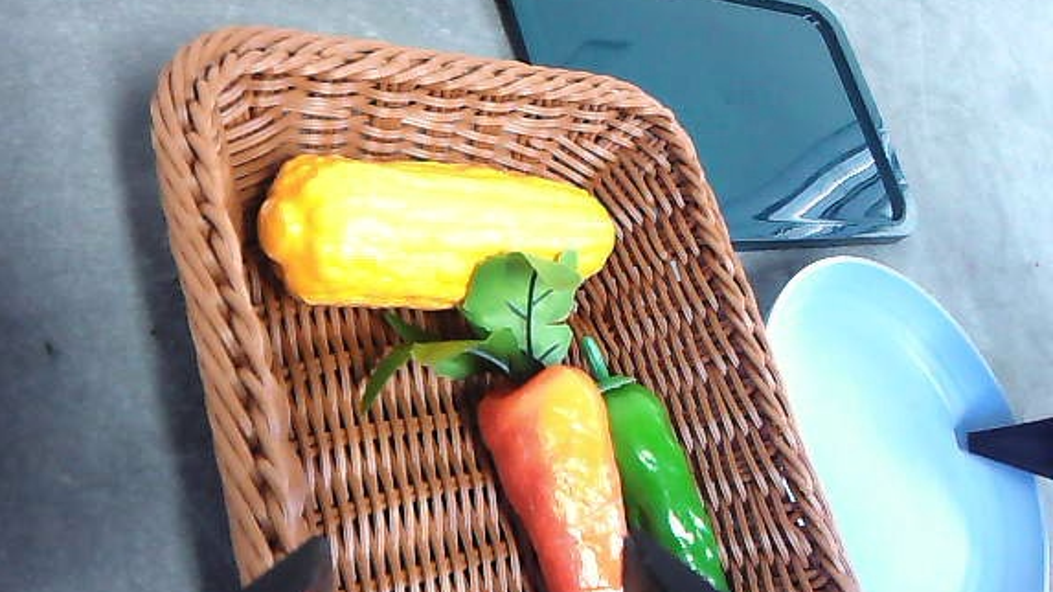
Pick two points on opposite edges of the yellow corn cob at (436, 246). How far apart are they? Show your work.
Physical span ≈ 4.4 cm
Edge pixels: (434, 308), (439, 163)
Span in pixels = sqrt((439 - 434)^2 + (308 - 163)^2) = 145 px
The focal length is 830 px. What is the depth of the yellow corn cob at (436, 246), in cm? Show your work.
Distance = focal length * physical span / span in pixels = 830 * 4.4 / 145 = 25.2 cm
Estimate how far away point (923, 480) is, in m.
0.428
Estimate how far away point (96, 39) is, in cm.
27.8
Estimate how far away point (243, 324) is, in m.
0.196
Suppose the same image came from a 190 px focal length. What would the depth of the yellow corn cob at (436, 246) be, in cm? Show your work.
Distance = focal length * physical span / span in pixels = 190 * 4.4 / 145 = 5.8 cm
